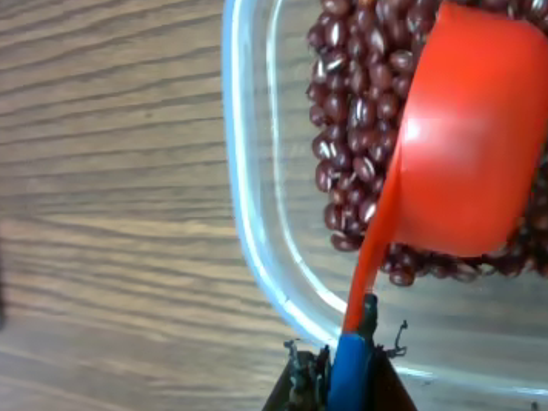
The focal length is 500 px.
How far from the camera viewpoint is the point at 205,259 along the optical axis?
0.716ft

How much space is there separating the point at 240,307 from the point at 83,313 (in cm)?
8.5

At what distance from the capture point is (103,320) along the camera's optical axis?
9.77 inches

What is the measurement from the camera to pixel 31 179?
0.26 meters

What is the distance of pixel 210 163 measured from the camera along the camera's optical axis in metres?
0.21

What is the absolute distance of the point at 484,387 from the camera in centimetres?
17.3

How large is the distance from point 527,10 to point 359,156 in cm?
5.8

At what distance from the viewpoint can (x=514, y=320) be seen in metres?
0.17

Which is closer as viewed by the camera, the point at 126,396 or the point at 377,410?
the point at 377,410

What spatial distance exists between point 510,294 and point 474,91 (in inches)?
3.80

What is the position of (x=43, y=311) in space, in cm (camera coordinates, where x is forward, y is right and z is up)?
(26.4, -11.0, -5.2)

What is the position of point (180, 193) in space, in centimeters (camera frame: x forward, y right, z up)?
(21.9, -3.8, 0.5)

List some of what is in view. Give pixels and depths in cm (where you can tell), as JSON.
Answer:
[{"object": "clear plastic tub", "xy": [251, 230]}, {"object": "glossy red scoop", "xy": [474, 130], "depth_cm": 9.6}]

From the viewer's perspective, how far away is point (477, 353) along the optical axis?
0.17 metres

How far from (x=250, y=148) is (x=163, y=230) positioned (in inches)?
4.64

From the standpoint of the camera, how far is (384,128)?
0.13m

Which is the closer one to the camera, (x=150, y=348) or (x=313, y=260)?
(x=313, y=260)

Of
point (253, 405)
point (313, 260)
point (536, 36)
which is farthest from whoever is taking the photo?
point (253, 405)
